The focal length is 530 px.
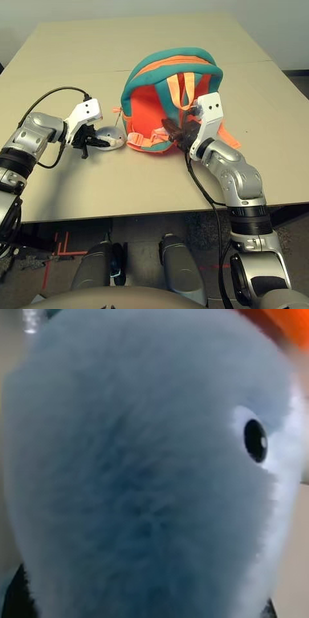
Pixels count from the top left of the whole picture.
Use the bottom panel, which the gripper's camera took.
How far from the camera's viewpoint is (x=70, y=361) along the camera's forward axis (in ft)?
0.255

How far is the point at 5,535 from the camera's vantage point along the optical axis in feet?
0.450

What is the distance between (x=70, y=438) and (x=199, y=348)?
23 mm

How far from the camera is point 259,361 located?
0.268 ft

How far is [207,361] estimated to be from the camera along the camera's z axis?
0.255 ft

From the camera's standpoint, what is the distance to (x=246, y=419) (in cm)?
7.6

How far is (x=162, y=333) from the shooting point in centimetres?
7.9

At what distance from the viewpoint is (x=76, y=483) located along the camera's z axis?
7.2cm

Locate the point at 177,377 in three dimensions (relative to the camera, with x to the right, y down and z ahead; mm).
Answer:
(3, -12, 76)

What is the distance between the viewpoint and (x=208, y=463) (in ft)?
0.236

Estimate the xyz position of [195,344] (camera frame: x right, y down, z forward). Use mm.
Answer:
(6, -17, 79)

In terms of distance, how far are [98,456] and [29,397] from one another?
0.049 ft

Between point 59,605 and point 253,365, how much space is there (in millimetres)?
45

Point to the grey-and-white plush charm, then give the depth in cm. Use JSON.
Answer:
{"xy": [145, 492], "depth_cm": 7.1}
